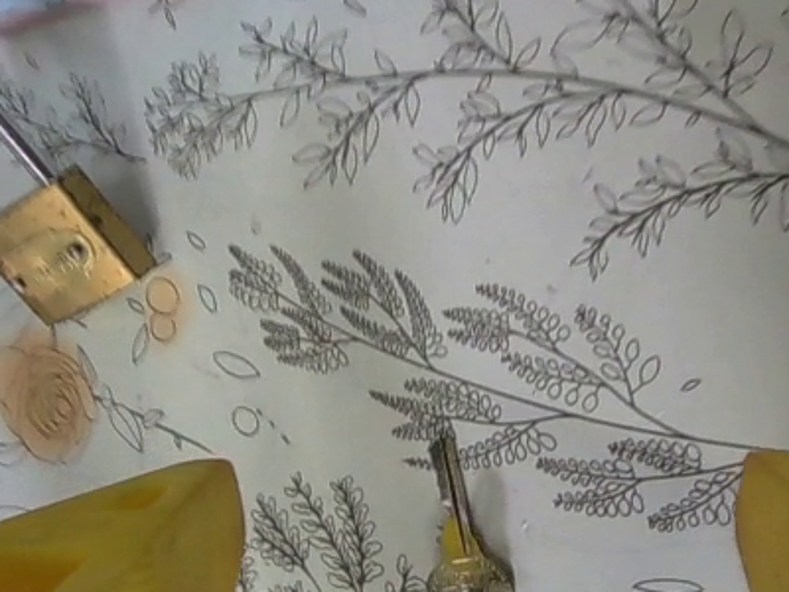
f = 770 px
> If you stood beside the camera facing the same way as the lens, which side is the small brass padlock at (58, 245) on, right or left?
left
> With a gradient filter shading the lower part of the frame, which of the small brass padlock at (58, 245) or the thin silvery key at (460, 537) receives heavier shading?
the thin silvery key
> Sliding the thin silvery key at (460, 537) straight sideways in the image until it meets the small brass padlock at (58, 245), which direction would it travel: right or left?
left
